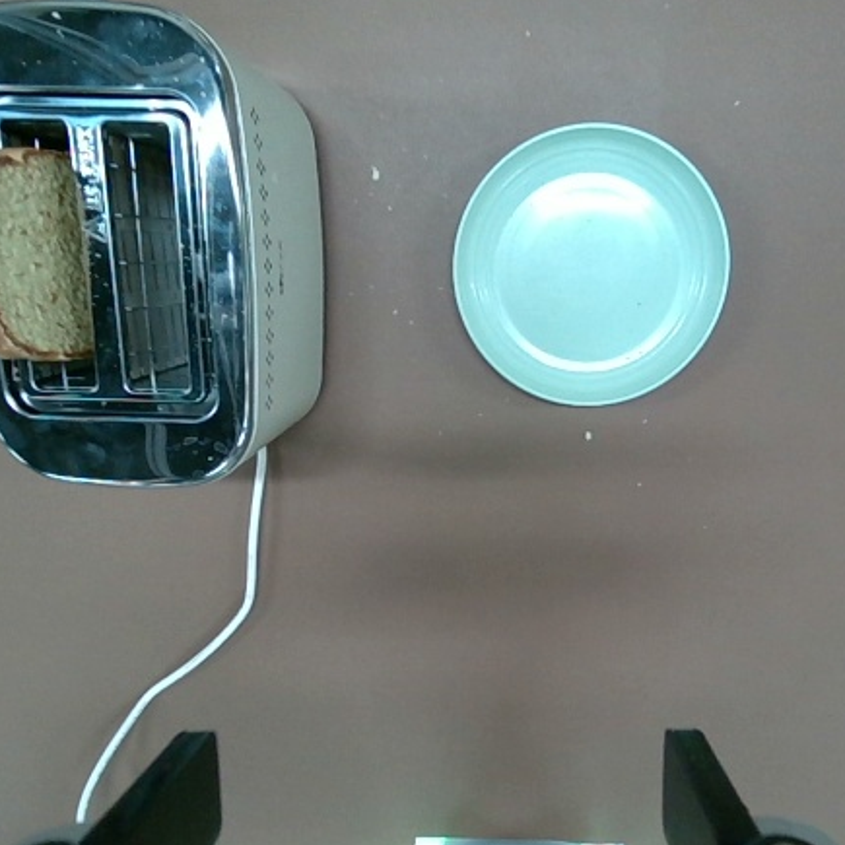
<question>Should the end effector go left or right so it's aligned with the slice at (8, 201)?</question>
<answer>Left</answer>
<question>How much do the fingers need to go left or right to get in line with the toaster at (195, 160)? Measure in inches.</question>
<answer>5.6 inches to the left</answer>
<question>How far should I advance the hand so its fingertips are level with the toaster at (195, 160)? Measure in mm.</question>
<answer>Around 235 millimetres</answer>
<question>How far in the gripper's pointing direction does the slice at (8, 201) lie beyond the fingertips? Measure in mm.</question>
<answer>Around 214 millimetres</answer>
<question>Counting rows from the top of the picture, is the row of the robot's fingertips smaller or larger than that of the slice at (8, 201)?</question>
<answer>Larger</answer>
